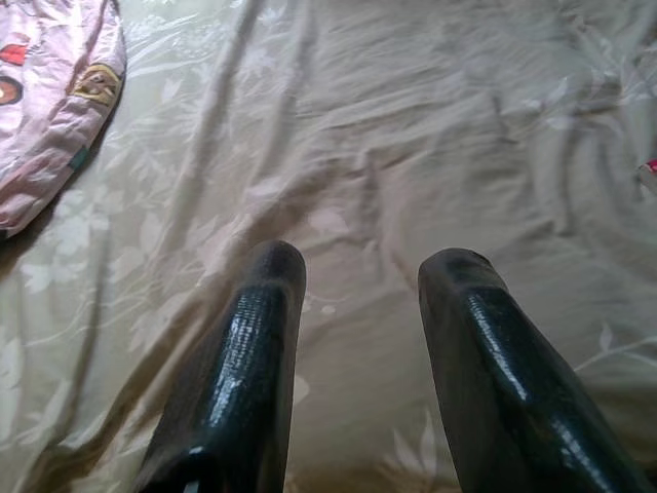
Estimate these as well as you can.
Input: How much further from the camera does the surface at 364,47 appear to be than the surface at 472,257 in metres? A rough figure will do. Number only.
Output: 0.40
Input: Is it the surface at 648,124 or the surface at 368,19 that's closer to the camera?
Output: surface at 648,124
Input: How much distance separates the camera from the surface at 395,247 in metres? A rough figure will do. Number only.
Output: 0.34
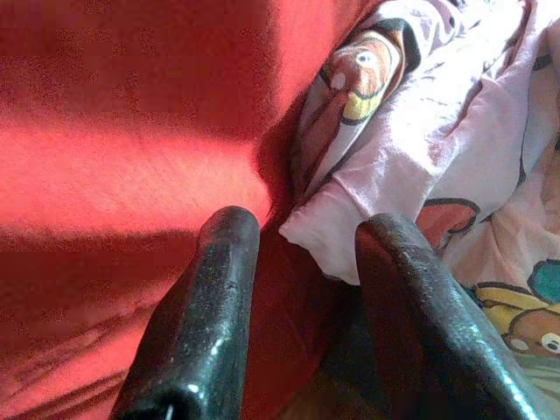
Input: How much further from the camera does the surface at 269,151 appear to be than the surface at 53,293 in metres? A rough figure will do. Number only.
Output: 0.09
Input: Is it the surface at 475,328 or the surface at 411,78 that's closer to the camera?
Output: surface at 475,328
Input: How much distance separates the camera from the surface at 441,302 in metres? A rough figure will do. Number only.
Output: 0.06
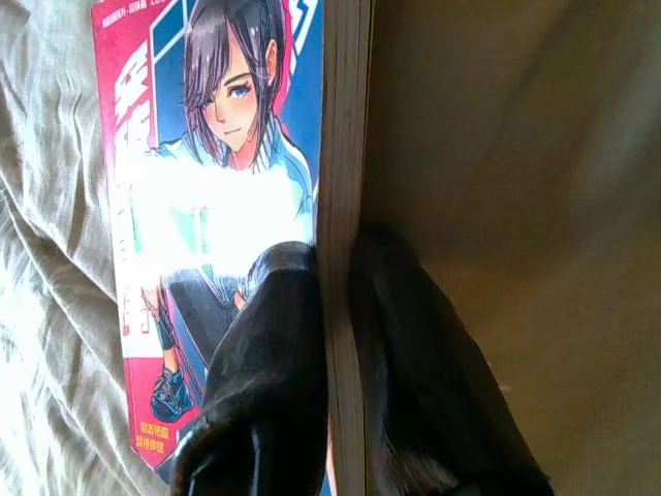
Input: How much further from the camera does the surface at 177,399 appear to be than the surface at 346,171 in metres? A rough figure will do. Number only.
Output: 0.07
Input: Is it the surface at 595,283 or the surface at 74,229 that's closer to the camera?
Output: surface at 595,283
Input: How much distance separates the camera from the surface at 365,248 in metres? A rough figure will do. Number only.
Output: 0.08
